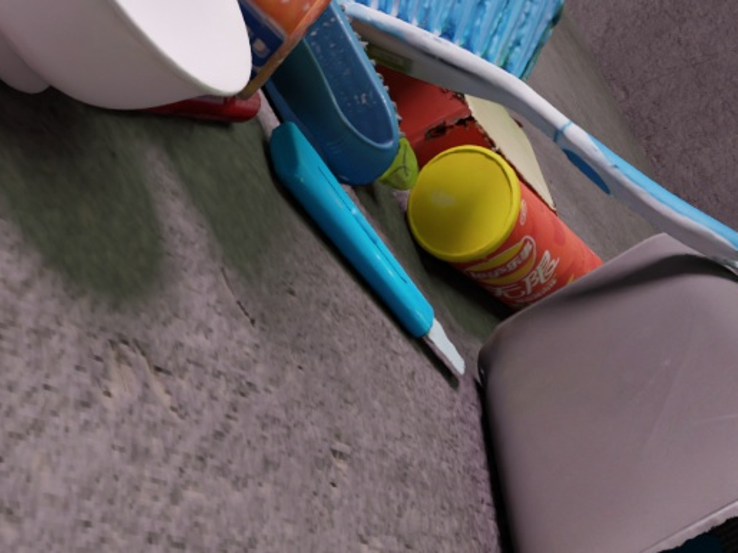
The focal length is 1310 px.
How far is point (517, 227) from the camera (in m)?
0.83
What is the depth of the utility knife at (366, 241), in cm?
67.0
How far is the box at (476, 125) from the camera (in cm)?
91.2
